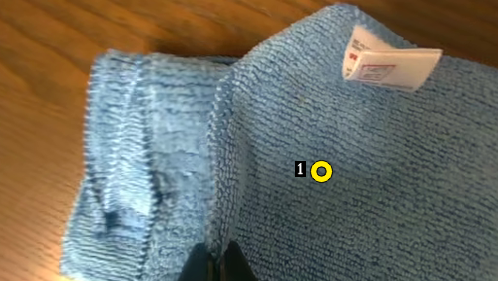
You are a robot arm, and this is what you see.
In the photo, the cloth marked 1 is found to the right of the gripper.
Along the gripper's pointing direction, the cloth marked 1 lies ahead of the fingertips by 3.7 cm.
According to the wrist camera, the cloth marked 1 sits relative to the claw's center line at 1.2 cm up.
